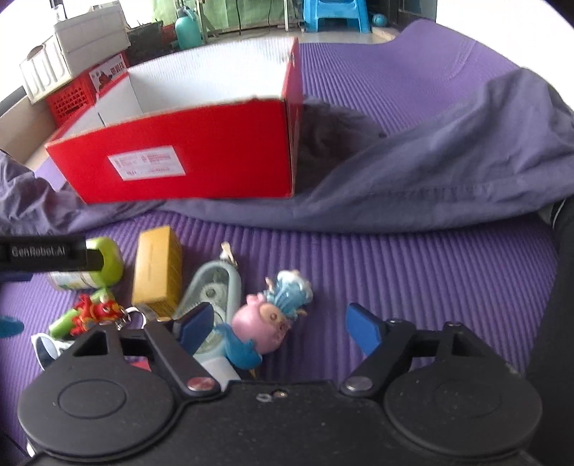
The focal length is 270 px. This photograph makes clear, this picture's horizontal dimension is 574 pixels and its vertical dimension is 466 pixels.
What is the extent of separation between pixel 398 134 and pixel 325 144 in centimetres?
8.8

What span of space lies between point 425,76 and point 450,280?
57.7 centimetres

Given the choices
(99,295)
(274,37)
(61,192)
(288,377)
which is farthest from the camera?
(274,37)

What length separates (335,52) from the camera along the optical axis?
2.121 ft

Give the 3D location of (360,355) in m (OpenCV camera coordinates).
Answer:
(0.053, 0.075, 0.166)

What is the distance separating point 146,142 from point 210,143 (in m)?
0.06

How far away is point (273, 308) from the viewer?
163 mm

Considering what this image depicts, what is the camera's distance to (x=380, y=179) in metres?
0.21

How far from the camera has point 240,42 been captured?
28.9 cm

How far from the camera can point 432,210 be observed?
20.5 cm

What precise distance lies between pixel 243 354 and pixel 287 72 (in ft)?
0.72

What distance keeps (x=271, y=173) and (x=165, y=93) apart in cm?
28.7

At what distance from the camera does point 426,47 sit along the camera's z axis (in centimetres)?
53.3

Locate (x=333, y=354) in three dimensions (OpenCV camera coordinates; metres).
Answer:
(0.035, 0.075, 0.168)

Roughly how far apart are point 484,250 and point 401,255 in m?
0.09

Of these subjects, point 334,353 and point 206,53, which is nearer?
point 334,353

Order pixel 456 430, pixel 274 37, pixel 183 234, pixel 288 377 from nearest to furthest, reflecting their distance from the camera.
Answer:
pixel 456 430 → pixel 288 377 → pixel 183 234 → pixel 274 37

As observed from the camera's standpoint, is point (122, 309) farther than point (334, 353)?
Yes

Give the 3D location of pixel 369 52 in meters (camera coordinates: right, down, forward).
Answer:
(0.275, -0.607, 0.652)

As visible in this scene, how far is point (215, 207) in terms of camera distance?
252mm

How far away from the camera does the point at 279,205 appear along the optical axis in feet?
0.78

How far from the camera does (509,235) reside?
0.20m

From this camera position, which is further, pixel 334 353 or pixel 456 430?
pixel 334 353
